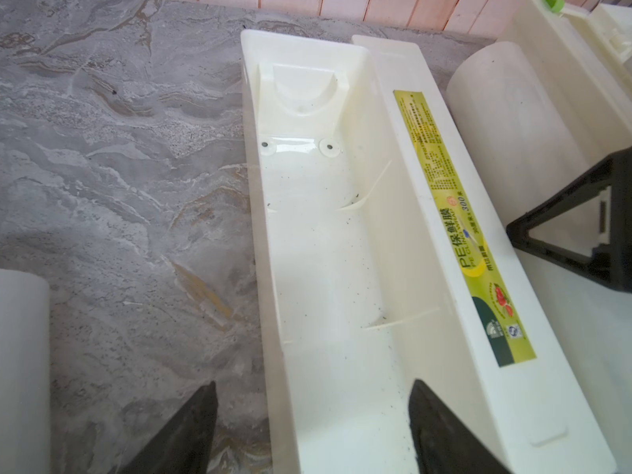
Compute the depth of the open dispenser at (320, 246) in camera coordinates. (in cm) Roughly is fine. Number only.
19

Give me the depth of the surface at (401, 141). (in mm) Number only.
184

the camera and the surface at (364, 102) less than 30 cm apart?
Yes

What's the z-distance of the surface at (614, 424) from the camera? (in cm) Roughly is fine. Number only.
14

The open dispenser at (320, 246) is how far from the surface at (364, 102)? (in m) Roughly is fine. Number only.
0.11

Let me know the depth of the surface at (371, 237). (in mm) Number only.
199

